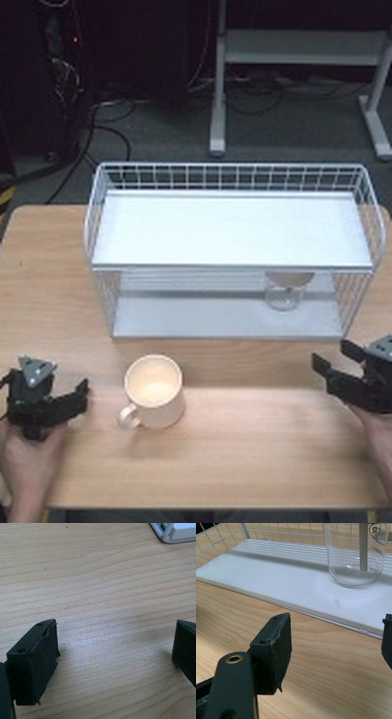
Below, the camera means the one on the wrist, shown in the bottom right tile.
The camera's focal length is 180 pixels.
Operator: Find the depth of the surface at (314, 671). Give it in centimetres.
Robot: ~17 centimetres
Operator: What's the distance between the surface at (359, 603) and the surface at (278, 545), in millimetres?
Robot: ~237 millimetres
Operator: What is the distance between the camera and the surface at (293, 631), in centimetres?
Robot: ~22 centimetres
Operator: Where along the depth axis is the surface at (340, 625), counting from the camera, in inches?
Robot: ~8 inches
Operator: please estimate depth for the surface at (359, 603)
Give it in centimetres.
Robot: ~20 centimetres
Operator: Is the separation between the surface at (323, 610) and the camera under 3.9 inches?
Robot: No
